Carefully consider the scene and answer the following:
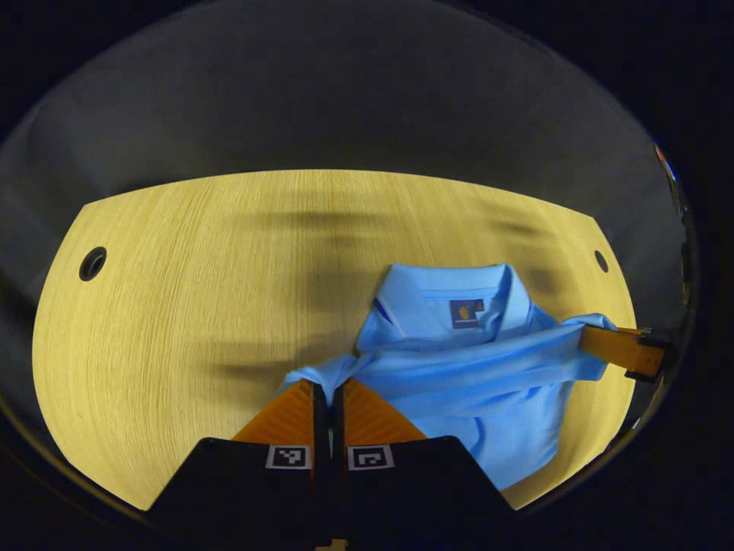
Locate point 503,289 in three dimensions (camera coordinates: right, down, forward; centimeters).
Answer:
(16.4, 1.7, 25.9)

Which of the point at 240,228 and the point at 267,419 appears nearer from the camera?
the point at 267,419

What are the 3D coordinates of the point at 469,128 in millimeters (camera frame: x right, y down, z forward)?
(134, -201, 228)

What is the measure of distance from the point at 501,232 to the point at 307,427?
38.0 centimetres

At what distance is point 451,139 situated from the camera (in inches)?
9.92

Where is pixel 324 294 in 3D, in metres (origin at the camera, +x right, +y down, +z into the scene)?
(-0.042, 0.021, 0.240)

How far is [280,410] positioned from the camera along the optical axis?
0.094 m

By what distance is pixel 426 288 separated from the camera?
0.814 feet

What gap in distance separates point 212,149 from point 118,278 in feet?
0.778

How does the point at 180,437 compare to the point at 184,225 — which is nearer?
the point at 180,437

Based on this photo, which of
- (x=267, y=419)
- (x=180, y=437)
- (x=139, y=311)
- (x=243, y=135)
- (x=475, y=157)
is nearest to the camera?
(x=267, y=419)

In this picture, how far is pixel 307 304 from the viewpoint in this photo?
0.758 feet

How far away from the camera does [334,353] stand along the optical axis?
0.211 metres

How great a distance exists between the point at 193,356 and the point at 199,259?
0.129 metres

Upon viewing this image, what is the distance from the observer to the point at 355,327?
0.745 feet

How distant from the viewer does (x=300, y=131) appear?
0.798 feet

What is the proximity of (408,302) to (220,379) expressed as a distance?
0.656ft

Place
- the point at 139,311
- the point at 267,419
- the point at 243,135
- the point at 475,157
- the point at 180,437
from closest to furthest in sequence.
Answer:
the point at 267,419 → the point at 180,437 → the point at 139,311 → the point at 243,135 → the point at 475,157

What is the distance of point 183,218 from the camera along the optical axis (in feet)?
0.853

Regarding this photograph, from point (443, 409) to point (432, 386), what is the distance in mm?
28

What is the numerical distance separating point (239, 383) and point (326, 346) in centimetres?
9.1

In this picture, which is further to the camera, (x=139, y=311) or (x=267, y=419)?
(x=139, y=311)

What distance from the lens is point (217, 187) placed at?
28.9 cm
